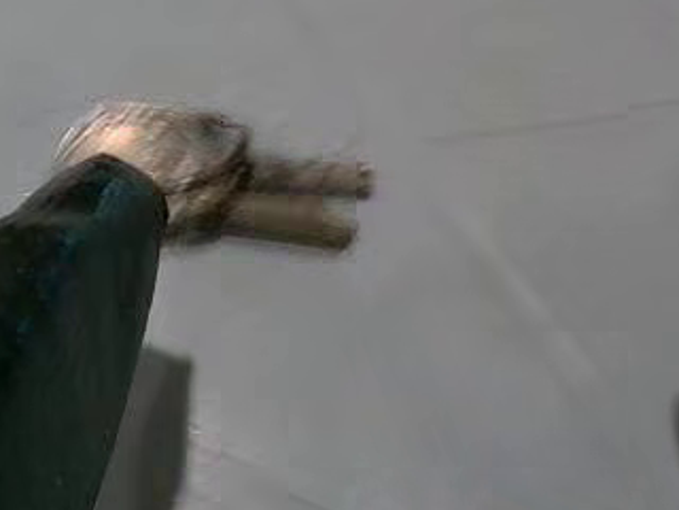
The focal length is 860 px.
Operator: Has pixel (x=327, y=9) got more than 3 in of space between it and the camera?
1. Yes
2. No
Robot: 1
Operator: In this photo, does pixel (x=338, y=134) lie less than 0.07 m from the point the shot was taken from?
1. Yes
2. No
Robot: 2
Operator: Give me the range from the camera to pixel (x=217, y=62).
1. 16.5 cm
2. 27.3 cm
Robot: 1
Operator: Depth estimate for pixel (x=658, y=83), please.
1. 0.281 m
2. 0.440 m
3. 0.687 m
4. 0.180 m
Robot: 4
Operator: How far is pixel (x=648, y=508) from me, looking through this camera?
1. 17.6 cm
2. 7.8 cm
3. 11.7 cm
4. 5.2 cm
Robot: 3
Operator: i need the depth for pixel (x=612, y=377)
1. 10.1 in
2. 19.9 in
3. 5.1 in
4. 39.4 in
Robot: 3
